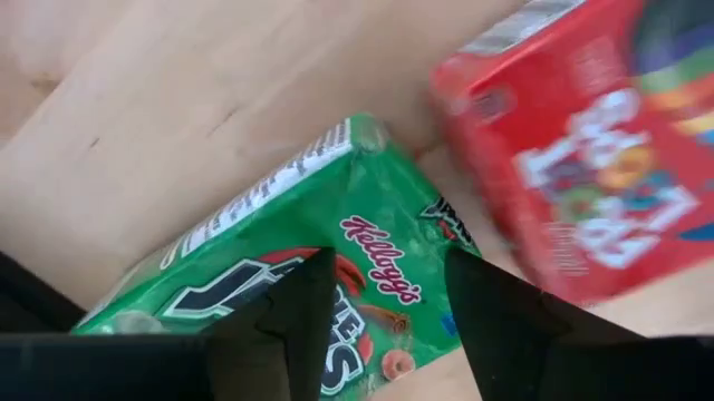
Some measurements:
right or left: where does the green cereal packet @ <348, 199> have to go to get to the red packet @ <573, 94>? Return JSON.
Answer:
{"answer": "right"}
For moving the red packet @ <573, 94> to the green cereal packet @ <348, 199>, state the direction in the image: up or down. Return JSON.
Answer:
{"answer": "down"}
